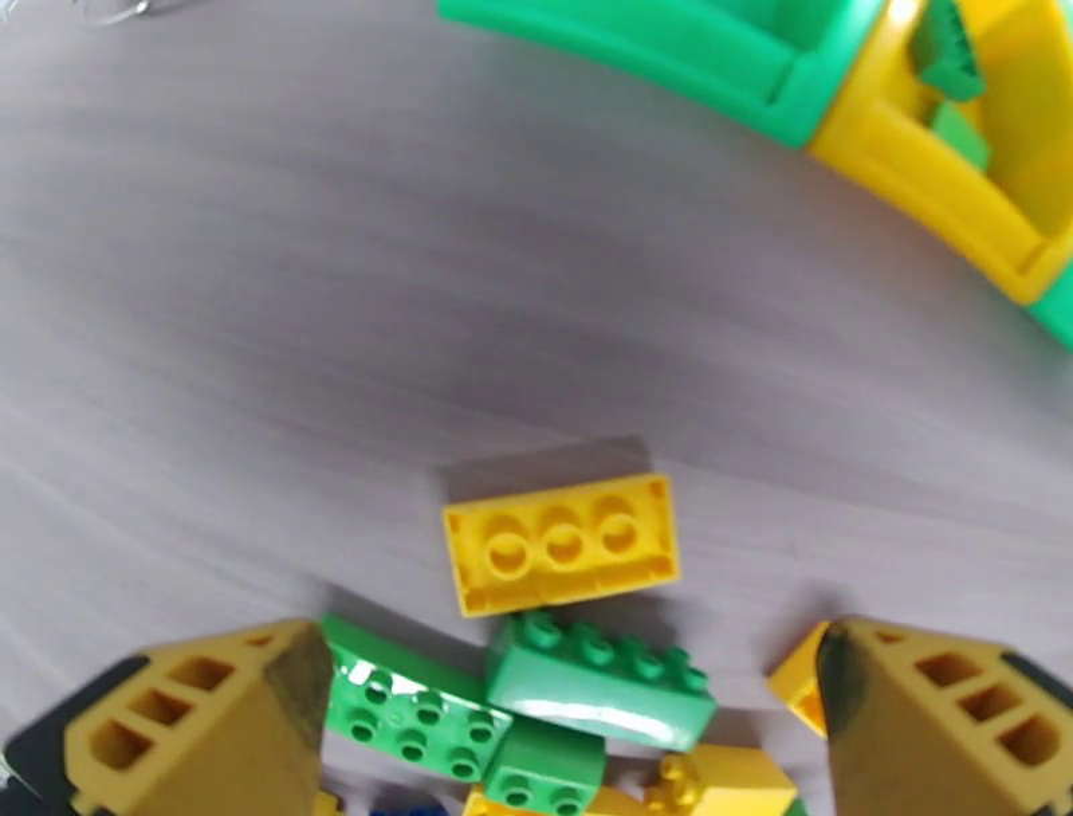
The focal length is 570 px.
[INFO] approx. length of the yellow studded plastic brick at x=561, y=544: 2.5in
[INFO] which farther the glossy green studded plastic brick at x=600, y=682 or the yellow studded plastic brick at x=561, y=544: The yellow studded plastic brick
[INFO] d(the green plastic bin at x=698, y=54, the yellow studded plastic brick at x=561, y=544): 5.8in
